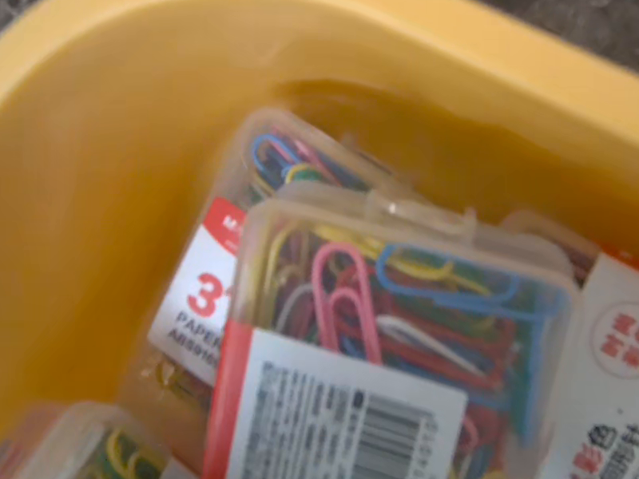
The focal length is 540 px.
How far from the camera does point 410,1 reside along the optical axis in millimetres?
56

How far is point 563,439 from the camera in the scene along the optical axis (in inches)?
3.75

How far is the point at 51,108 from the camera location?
0.242 ft

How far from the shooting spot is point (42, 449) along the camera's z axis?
9.8cm

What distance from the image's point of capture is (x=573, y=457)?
0.313 feet

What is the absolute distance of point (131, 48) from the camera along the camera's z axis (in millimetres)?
70

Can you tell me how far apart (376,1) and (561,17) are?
0.07 meters

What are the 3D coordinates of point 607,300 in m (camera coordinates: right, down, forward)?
(0.051, 0.010, 0.091)

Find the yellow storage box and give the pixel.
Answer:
[80,132]

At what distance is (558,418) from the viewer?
3.74 inches

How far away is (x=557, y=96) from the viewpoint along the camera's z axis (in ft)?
0.18

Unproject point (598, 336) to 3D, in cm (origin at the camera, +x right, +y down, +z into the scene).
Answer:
(5.0, 1.6, 9.1)
